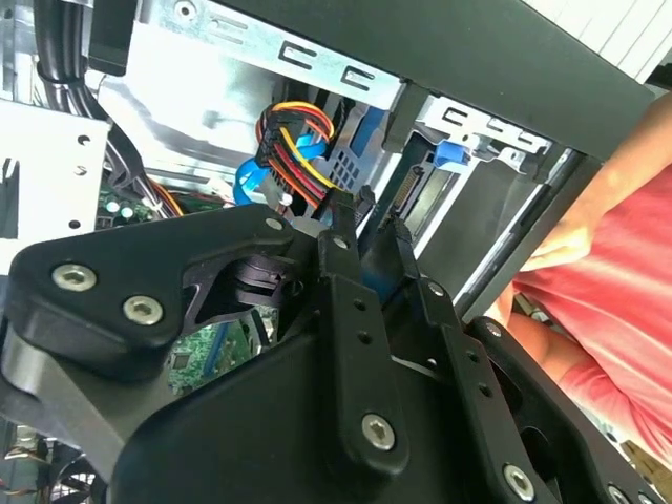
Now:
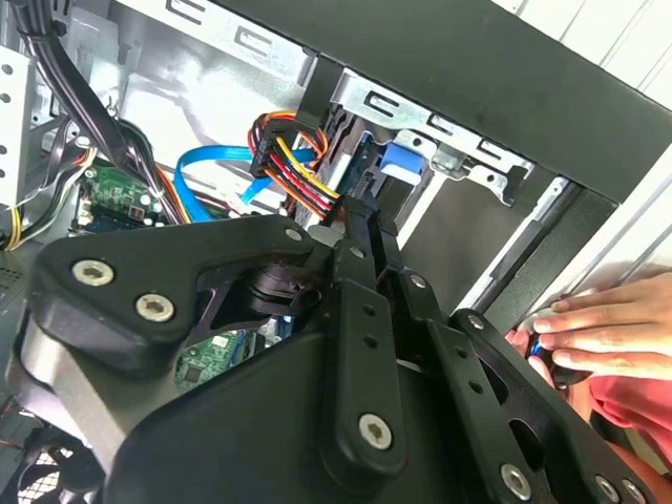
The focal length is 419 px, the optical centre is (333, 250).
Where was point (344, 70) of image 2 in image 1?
[430, 93]
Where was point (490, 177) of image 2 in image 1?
[513, 155]
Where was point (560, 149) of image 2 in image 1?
[576, 130]
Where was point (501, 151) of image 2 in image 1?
[533, 137]
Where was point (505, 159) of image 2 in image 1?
[535, 143]
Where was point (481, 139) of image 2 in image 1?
[522, 130]
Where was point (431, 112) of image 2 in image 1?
[491, 117]
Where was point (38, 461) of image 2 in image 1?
[58, 495]
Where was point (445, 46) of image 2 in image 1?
[514, 64]
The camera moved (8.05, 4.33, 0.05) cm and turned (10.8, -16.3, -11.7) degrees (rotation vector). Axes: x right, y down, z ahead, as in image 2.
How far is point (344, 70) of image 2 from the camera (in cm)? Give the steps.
Match in image 1: (430, 93)
Lens distortion: small
Corrected for the turn = (430, 93) rotated by (-10.8, 16.3, 11.7) degrees = (585, 201)
Parallax in x = 585 - 344 = 241 px
Pixels from centre = 585 - 333 = 252 px
Depth = (focal length × move right - pixels from centre × move ahead) / parallax = (419 × 8.05 - 252 × 0.05) / 241 = (3372.95 - 12.6) / 241 = 3360.35 / 241 = 13.9 cm
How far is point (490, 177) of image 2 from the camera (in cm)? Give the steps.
Match in image 1: (513, 155)
Lens distortion: small
Corrected for the turn = (513, 155) rotated by (-10.8, 16.3, 11.7) degrees = (684, 284)
Parallax in x = 684 - 490 = 194 px
Pixels from centre = 684 - 333 = 351 px
Depth = (focal length × move right - pixels from centre × move ahead) / parallax = (419 × 8.05 - 351 × 0.05) / 194 = (3372.95 - 17.55) / 194 = 3355.4 / 194 = 17.3 cm
